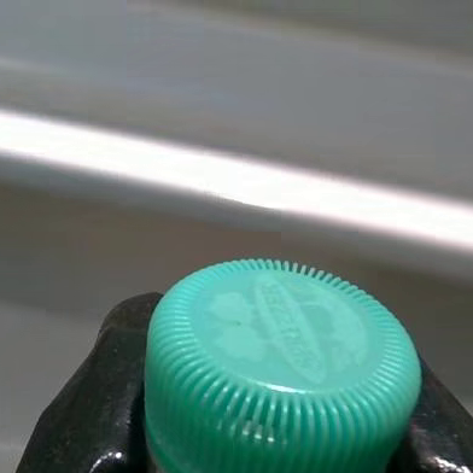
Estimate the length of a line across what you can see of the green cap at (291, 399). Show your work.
Actual size ≈ 3.3 cm
Opposite edges: (148, 352), (401, 436)
Apparent size = √((401 − 148)² + (436 − 352)²) = 267 px
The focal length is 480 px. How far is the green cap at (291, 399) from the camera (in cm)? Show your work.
Depth = focal length × actual size / apparent size = 480 × 3.3 / 267 = 5.9 cm
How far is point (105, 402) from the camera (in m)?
0.06
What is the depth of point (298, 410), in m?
0.05
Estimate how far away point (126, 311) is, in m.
0.08
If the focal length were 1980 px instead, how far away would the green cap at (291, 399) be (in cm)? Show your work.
Depth = focal length × actual size / apparent size = 1980 × 3.3 / 267 = 24.5 cm
